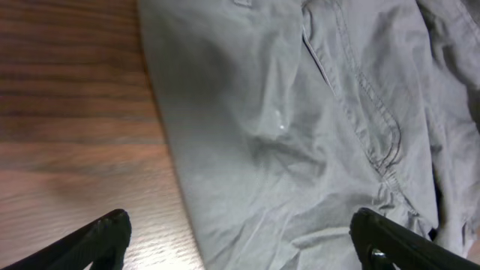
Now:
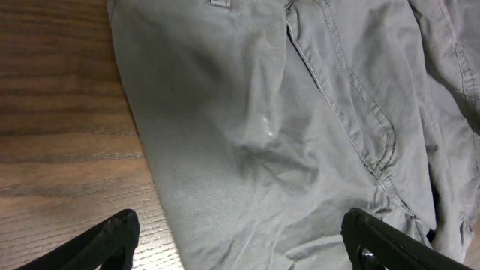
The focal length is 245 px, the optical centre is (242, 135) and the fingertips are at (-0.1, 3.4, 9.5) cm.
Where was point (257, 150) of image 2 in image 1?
[269, 141]
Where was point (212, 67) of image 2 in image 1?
[231, 62]
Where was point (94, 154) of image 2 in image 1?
[121, 138]
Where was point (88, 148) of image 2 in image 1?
[116, 132]
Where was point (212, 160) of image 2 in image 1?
[228, 148]
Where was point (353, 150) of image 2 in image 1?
[359, 147]
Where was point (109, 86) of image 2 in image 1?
[137, 76]
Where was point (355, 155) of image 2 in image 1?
[361, 152]
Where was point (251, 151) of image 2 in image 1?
[264, 142]
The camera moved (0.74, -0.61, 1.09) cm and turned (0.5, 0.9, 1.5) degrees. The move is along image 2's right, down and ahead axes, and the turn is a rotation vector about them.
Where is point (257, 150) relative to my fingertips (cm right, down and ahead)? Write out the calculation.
Same point in image 1: (269, 141)
Lens distortion: small
Corrected for the turn = (269, 141) rotated by (-0.5, -0.9, -1.5) degrees = (265, 142)
Disparity in x = 265 - 257 = 8 px, too small to triangulate
Depth ≈ 19.1 cm
Right of the camera = (x - centre x) * depth / focal length = (257 - 242) * 19.1 / 245 = 1.2 cm
Down from the camera = (y - centre y) * depth / focal length = (150 - 135) * 19.1 / 245 = 1.2 cm
Offset = (right, down, depth) - fingertips = (1.2, 1.2, 19.1) - (-0.1, 3.4, 9.5) = (1.3, -2.2, 9.6) cm
Would the fingertips close on that exact spot? no
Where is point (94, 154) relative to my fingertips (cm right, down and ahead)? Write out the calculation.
Same point in image 1: (121, 138)
Lens distortion: small
Corrected for the turn = (121, 138) rotated by (-0.5, -0.9, -1.5) degrees = (116, 143)
Disparity in x = 116 - 94 = 22 px
Pixels from centre = 116 - 242 = -126 px
Depth = (focal length * move right - pixels from centre * move ahead) / disparity = (245 * 0.74 - (-126) * 1.09) / 22 = (181.3 - (-137.34)) / 22 = 318.64 / 22 = 14.5 cm
Right of the camera = (x - centre x) * depth / focal length = (94 - 242) * 14.5 / 245 = -8.8 cm
Down from the camera = (y - centre y) * depth / focal length = (154 - 135) * 14.5 / 245 = 1.1 cm
Offset = (right, down, depth) - fingertips = (-8.8, 1.1, 14.5) - (-0.1, 3.4, 9.5) = (-8.7, -2.3, 5.0) cm
Would the fingertips close on that exact spot? no
